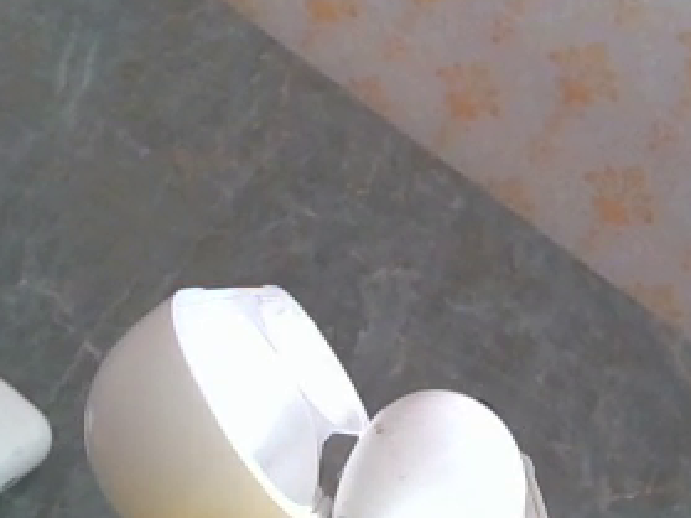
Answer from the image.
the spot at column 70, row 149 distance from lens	54.2 cm.
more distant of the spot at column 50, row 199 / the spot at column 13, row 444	The spot at column 50, row 199.
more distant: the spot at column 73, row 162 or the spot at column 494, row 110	The spot at column 494, row 110.
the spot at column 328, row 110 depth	70.9 cm.
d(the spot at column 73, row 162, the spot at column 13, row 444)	21.6 cm.
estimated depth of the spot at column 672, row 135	68.6 cm.
